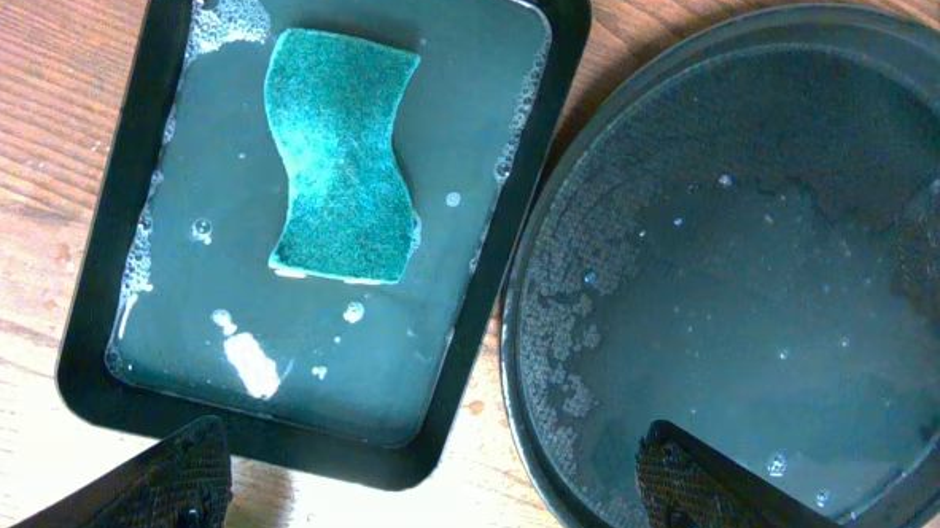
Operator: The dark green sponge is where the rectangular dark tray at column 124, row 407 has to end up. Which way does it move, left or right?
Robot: right
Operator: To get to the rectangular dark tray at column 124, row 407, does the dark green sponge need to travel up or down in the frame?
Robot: down
